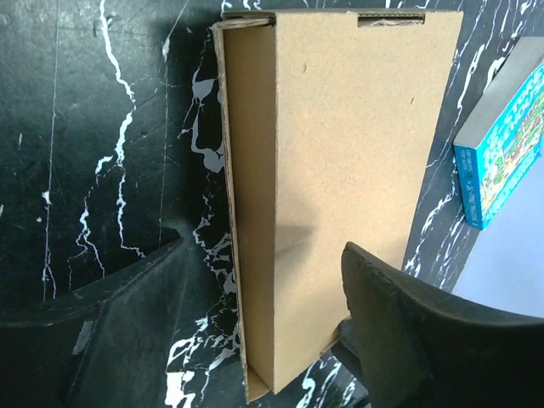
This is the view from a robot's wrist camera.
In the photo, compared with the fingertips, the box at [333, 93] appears higher.
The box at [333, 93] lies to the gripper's right.
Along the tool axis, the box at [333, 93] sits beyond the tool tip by 0.034 metres.
